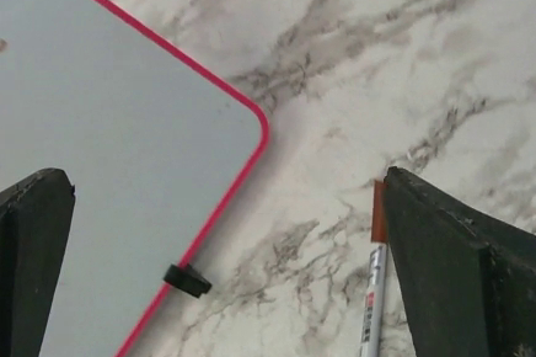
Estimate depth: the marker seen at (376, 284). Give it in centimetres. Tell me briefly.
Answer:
33.7 cm.
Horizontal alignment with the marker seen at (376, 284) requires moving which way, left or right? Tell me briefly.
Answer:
Hmm, right.
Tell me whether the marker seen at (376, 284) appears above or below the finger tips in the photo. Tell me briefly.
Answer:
The marker seen at (376, 284) appears below the finger tips in the photo.
